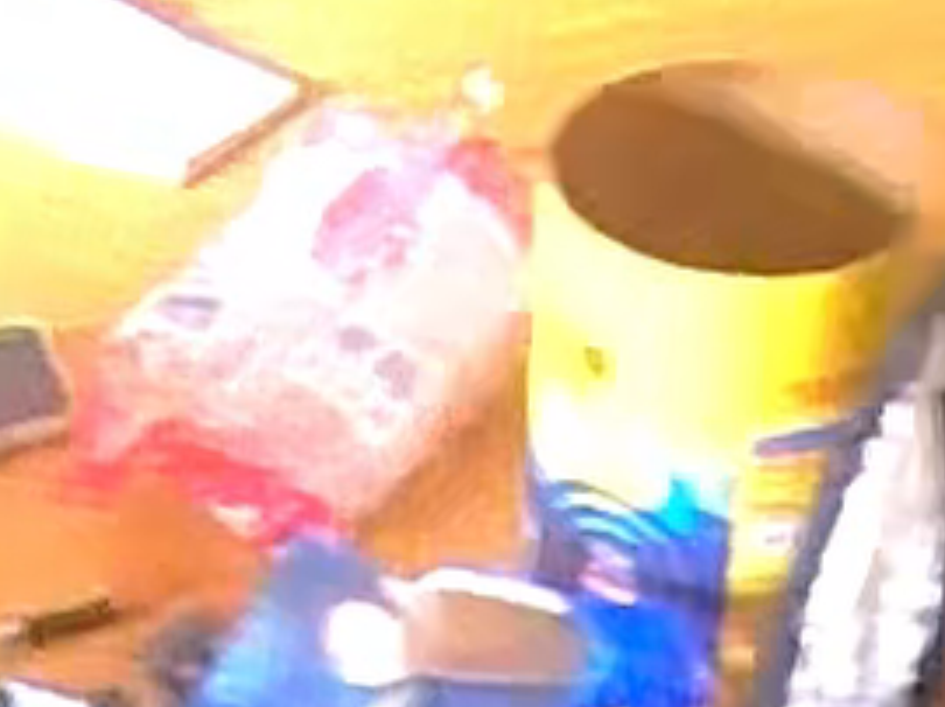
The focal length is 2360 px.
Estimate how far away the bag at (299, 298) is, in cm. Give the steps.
Opposite edges: (453, 119), (106, 485)
Physical size ≈ 21.2 cm
Size in the image = √((453 − 106)² + (485 − 119)²) = 504 px
Depth = focal length × physical size / size in the image = 2360 × 21.2 / 504 = 99.3 cm
